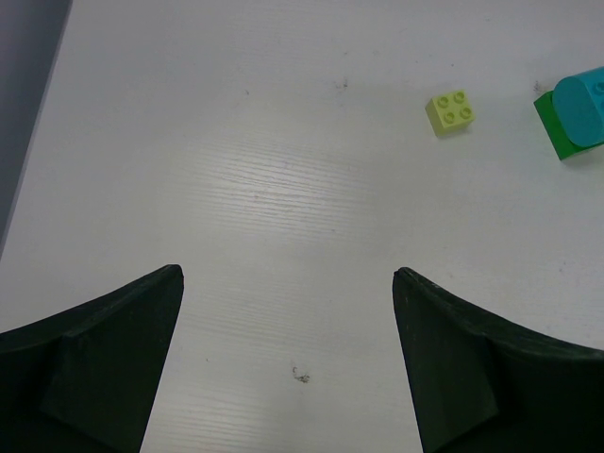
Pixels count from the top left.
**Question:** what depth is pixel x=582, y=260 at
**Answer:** 12.9 in

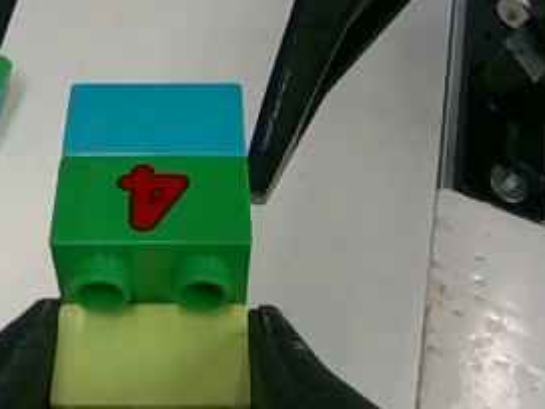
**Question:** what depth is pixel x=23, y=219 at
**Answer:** 16.2 in

